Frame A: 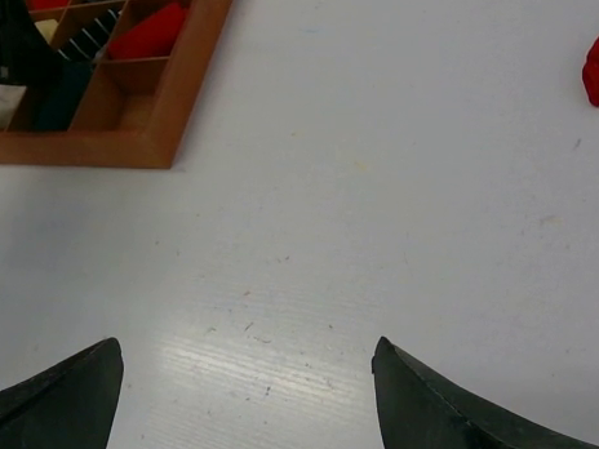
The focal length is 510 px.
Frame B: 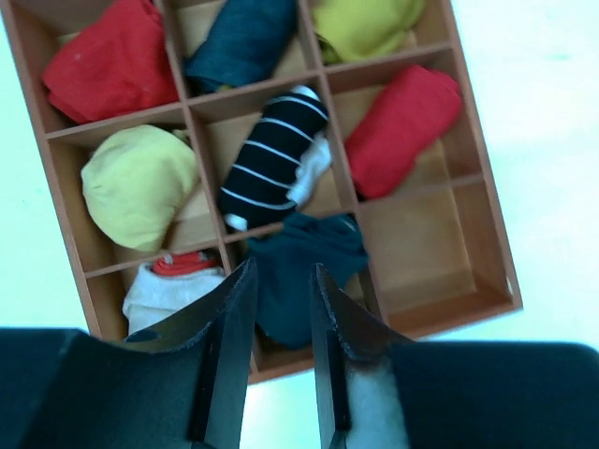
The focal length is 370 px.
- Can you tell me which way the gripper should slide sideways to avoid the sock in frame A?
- Right.
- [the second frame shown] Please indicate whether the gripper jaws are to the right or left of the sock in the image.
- Left.
